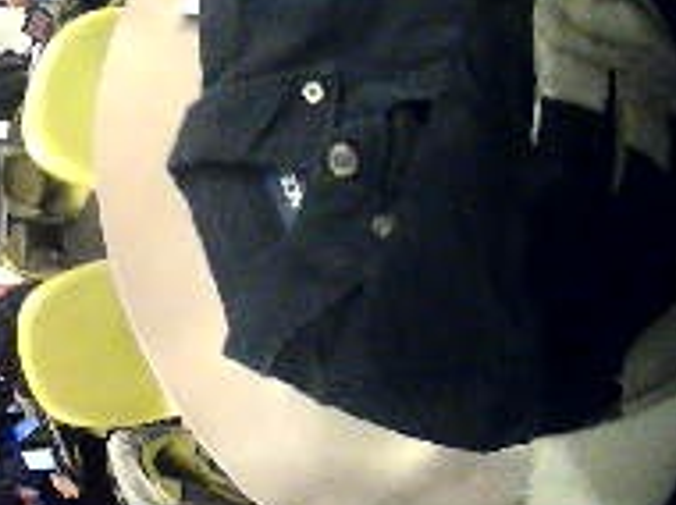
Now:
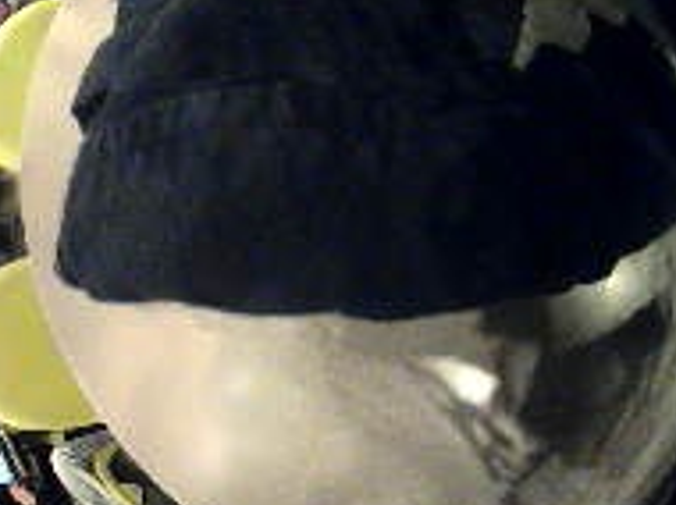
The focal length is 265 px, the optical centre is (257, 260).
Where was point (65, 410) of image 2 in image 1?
[123, 408]
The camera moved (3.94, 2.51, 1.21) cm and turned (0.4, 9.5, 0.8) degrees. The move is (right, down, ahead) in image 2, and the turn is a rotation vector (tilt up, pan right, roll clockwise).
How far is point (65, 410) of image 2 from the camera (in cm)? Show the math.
Same point in image 1: (123, 408)
Lens distortion: too large to triangulate
Depth by eye ≈ 53.8 cm
